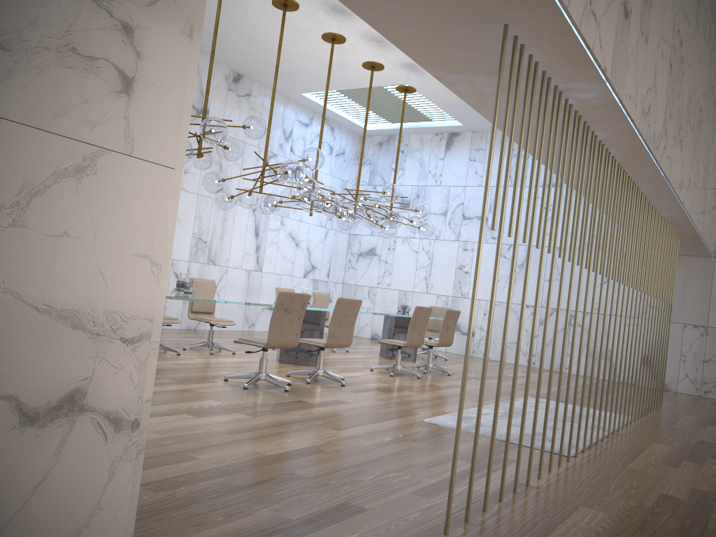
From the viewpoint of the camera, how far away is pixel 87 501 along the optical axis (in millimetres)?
1008

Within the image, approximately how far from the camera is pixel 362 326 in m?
15.1

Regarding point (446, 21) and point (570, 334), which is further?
point (570, 334)

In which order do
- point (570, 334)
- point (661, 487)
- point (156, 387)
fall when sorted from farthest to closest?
1. point (570, 334)
2. point (156, 387)
3. point (661, 487)

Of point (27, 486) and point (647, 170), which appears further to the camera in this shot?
point (647, 170)

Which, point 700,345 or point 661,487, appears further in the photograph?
point 700,345

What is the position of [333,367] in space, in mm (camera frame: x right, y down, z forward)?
(-345, 1374, 8611)

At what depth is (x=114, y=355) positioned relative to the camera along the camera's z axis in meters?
1.03

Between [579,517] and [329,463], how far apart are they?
147 centimetres

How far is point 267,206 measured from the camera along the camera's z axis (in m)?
8.35

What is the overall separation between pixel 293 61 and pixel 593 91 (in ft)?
26.3

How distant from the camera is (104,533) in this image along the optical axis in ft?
3.41

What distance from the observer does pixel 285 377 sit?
7.11m

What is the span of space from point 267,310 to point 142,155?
12375 mm

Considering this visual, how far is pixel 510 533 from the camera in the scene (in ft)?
9.92

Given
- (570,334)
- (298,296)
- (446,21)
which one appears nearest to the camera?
(446,21)

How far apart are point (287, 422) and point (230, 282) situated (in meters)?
7.78

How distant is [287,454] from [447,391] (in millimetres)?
4020

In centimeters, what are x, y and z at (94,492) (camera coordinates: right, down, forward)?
(-43, 37, 102)

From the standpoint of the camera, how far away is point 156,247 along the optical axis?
3.54 feet

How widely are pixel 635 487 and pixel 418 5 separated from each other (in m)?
3.39

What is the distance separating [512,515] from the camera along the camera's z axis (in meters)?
3.30

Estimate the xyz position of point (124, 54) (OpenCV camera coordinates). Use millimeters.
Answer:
(-375, -343, 997)
